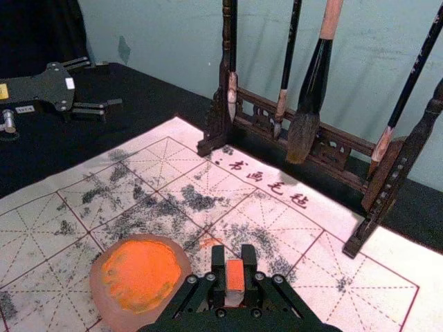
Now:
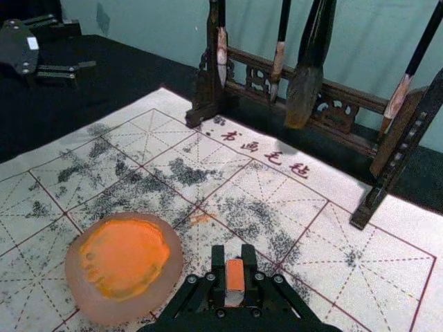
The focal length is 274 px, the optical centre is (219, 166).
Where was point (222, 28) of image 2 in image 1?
[233, 73]
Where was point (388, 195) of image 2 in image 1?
[379, 227]
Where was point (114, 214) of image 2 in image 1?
[132, 235]
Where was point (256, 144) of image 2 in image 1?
[260, 174]
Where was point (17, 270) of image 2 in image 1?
[47, 281]
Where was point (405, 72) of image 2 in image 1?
[388, 125]
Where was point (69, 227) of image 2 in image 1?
[92, 245]
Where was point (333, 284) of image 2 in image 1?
[325, 307]
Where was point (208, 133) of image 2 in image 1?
[217, 162]
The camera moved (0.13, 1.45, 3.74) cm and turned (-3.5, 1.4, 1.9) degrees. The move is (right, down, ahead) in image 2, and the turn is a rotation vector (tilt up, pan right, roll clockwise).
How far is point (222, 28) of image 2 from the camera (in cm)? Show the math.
Match in image 1: (233, 73)
Lens distortion: small
With the camera's turn undone = (233, 73) rotated by (3.5, -1.4, -1.9) degrees = (223, 54)
Parallax in y = 54 - 28 = 26 px
Pixels from centre = 54 - 166 = -112 px
Depth = (focal length × move down - pixels from centre × move ahead) / parallax = (274 × 1.45 - (-112) × 3.74) / 26 = (397.3 - (-418.88)) / 26 = 816.18 / 26 = 31.4 cm
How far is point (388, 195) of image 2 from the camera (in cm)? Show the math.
Match in image 1: (379, 227)
Lens distortion: small
With the camera's turn undone = (379, 227) rotated by (3.5, -1.4, -1.9) degrees = (370, 204)
Parallax in x = 370 - 388 = -18 px
Pixels from centre = 370 - 219 = 151 px
Depth = (focal length × move right - pixels from centre × move ahead) / parallax = (274 × 0.13 - 151 × 3.74) / (-18) = (35.62 - 564.74) / (-18) = -529.12 / (-18) = 29.4 cm
